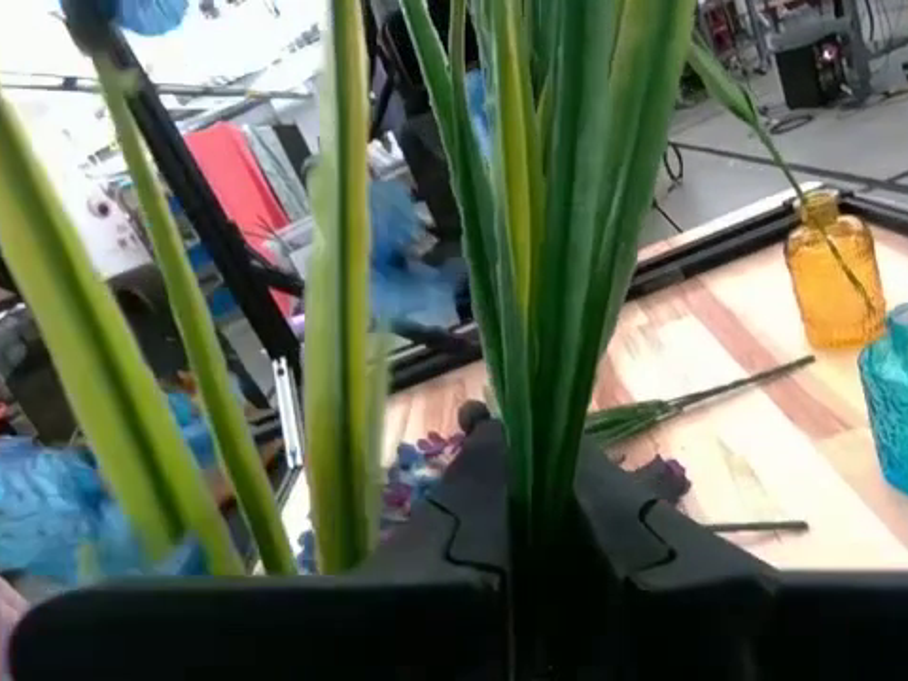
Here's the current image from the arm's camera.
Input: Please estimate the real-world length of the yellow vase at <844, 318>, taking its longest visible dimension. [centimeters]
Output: 13.2 centimeters
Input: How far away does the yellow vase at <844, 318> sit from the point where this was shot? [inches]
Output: 20.0 inches
